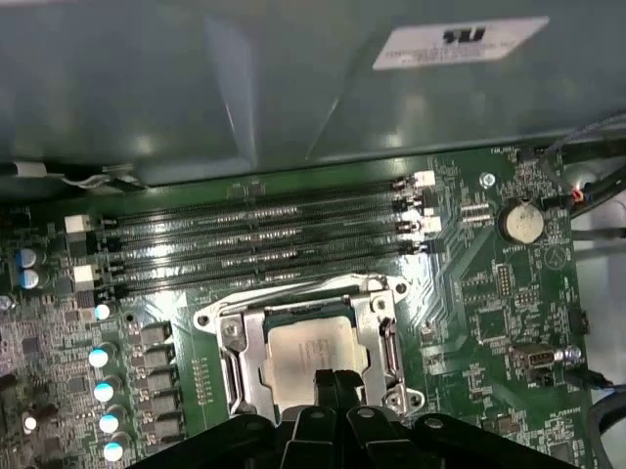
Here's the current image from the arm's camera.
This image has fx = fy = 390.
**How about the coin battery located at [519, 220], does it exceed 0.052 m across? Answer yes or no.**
No.

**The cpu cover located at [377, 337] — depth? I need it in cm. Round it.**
Depth: 18 cm.

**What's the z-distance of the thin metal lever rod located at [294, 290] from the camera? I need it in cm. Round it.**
18 cm, roughly.

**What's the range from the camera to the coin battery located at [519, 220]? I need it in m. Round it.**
I'd say 0.19 m.

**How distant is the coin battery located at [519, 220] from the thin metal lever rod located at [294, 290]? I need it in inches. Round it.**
My estimate is 5 in.

